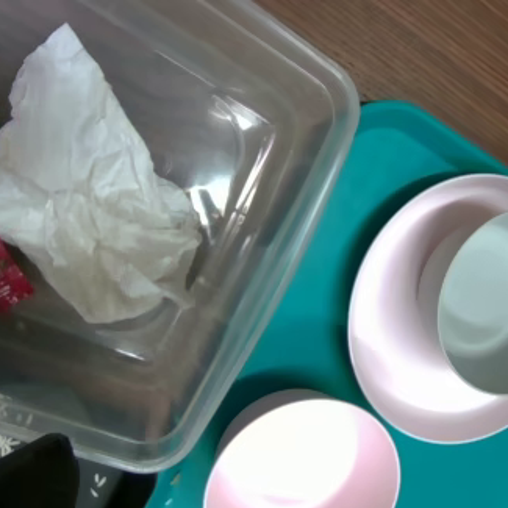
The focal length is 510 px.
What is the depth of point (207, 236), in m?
0.299
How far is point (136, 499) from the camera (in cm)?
29.7
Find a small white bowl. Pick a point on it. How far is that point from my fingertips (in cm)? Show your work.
Where the fingertips would meet: pixel (317, 462), depth ≈ 9.5 cm
Small white bowl: pixel (305, 477), depth ≈ 33.9 cm
Ahead = object depth − fingertip depth = 33.9 − 9.5 = 24.4 cm
Right of the fingertips ≈ -1.0 cm
Down from the fingertips ≈ 9.6 cm
Distance = √(ahead² + right² + down²) = √(24.4² + (-1.0)² + 9.6²) = 26.2 cm
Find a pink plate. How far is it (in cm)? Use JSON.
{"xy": [419, 396], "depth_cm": 35.9}
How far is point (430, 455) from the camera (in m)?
0.381
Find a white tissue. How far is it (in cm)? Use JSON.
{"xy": [64, 189], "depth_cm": 24.1}
